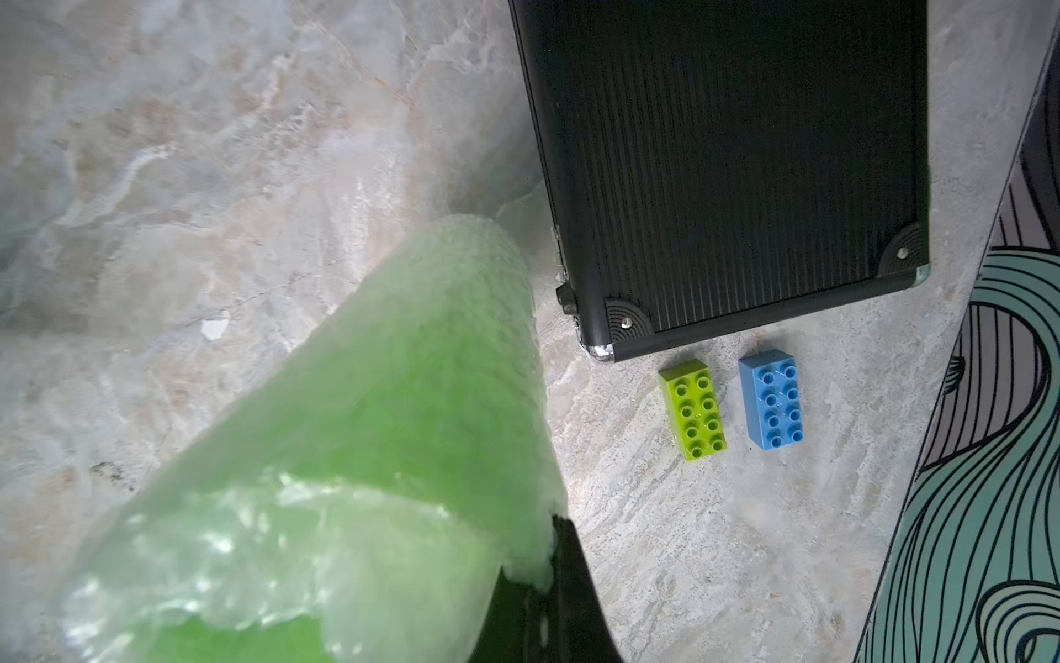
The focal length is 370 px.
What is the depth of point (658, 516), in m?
0.32
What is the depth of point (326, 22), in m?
0.23
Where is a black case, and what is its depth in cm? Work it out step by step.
Position in the image: (723, 161)
Opposite edges: (545, 181), (928, 176)
Size in the image = √((928 − 545)² + (181 − 176)²) = 383 px
True size ≈ 21.2 cm
Depth = focal length × true size / size in the image = 370 × 21.2 / 383 = 20.5 cm
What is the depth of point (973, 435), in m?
0.32
